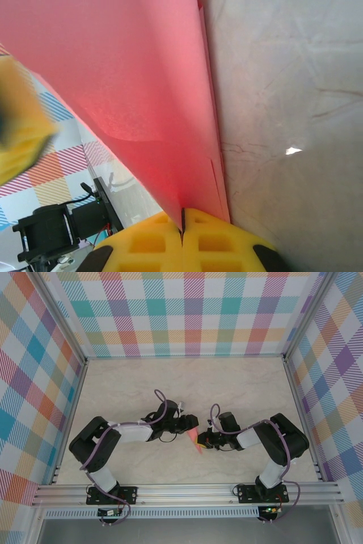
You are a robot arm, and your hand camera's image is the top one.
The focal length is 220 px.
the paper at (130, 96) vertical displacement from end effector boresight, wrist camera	up by 5.3 centimetres
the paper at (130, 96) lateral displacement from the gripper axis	left by 1.6 centimetres
